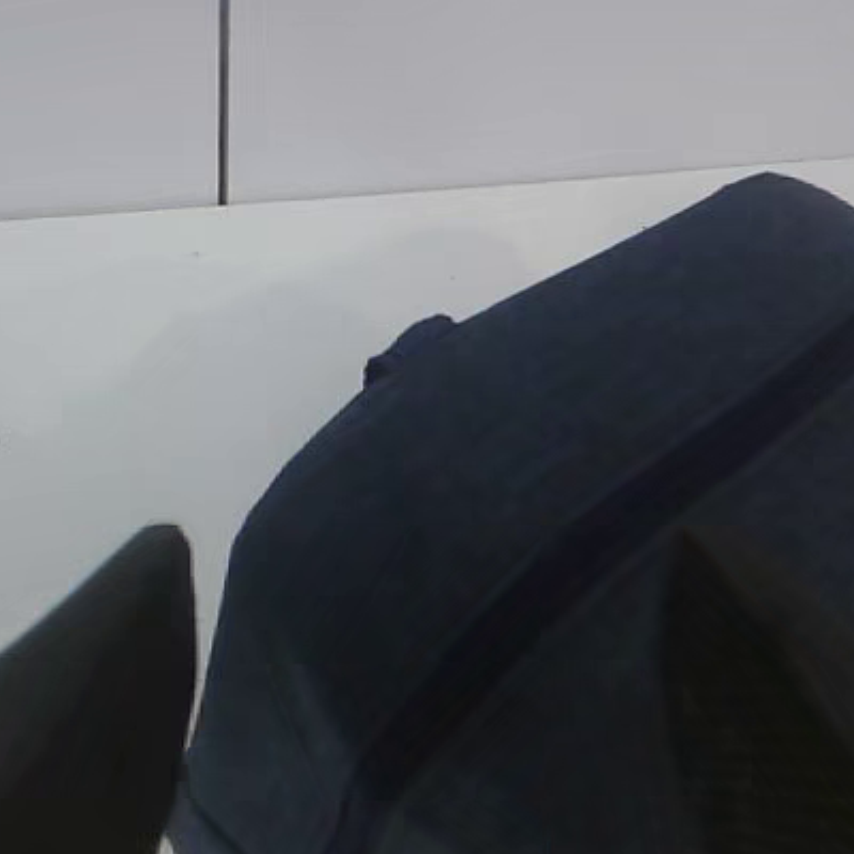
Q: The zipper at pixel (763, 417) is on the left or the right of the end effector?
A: right
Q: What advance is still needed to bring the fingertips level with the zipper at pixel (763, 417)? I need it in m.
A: 0.085
